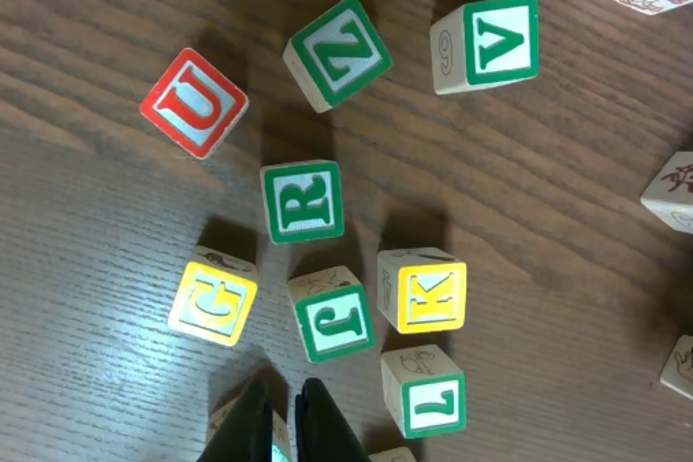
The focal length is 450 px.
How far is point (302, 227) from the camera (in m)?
0.177
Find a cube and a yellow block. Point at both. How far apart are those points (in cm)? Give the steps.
Cube: at (485, 36), depth: about 16.8 cm
Yellow block: at (431, 282), depth: about 18.7 cm
Gap in the image plane: about 9.7 cm
Depth gap = 18.7 - 16.8 = 1.9 cm
Straight-line distance = sqrt(gap in the image plane^2 + depth gap^2) = sqrt(9.7^2 + 1.9^2) = 9.9 cm
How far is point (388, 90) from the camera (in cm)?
19.9
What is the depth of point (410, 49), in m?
0.196
